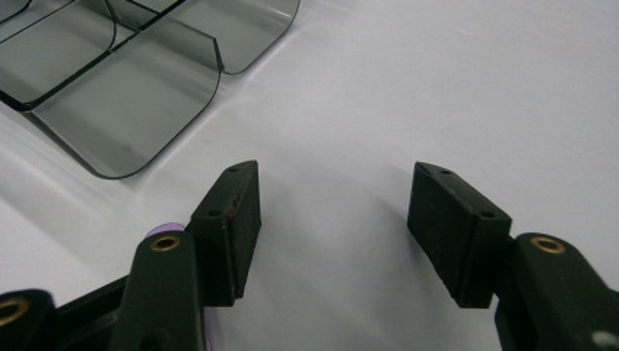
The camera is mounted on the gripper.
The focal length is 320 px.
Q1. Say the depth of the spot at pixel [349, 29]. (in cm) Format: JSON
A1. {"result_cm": 16.0}

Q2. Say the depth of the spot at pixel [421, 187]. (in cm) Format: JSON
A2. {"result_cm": 8.6}

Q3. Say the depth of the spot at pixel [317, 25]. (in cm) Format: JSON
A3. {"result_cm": 16.1}

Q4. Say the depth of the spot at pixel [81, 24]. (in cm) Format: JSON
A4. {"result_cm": 15.4}

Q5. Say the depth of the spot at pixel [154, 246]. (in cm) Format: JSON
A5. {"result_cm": 6.3}

